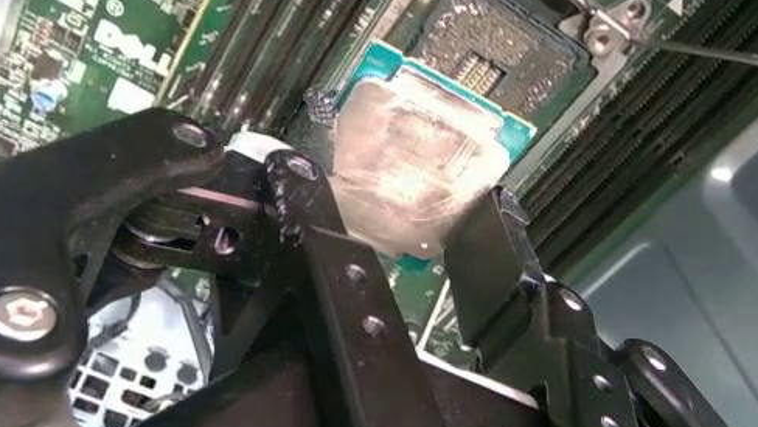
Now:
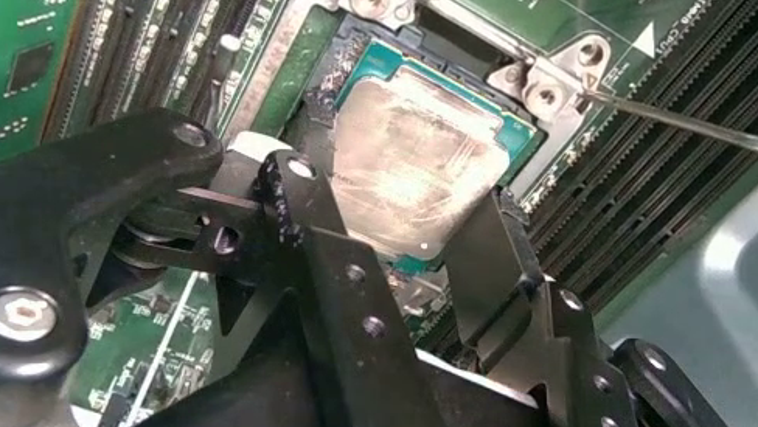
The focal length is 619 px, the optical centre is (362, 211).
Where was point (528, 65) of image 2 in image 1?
[591, 15]
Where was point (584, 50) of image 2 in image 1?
[631, 8]
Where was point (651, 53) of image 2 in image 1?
[680, 12]
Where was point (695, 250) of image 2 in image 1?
[700, 174]
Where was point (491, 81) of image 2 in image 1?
[561, 27]
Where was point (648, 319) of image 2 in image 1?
[661, 227]
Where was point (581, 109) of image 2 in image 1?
[626, 52]
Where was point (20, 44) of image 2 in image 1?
out of view
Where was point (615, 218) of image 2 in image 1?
[643, 142]
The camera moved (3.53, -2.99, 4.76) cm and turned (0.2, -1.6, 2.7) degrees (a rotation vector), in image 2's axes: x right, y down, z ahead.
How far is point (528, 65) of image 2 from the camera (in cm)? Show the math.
Match in image 1: (591, 15)
Lens distortion: small
Without the rotation = (591, 15) rotated by (-0.2, 1.6, -2.7) degrees = (601, 4)
Disparity in x = 601 - 528 = 73 px
Pixels from centre = 601 - 362 = 239 px
Depth = (focal length · move right - pixels from centre · move ahead) / disparity = (619 · 3.53 - 239 · 4.76) / 73 = (2185.07 - 1137.64) / 73 = 1047.43 / 73 = 14.3 cm
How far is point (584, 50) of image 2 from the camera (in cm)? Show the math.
Match in image 1: (631, 8)
Lens distortion: small
Without the rotation = (631, 8) rotated by (-0.2, 1.6, -2.7) degrees = (641, -5)
Disparity in x = 641 - 584 = 57 px
Pixels from centre = 641 - 362 = 279 px
Depth = (focal length · move right - pixels from centre · move ahead) / disparity = (619 · 3.53 - 279 · 4.76) / 57 = (2185.07 - 1328.04) / 57 = 857.03 / 57 = 15.0 cm
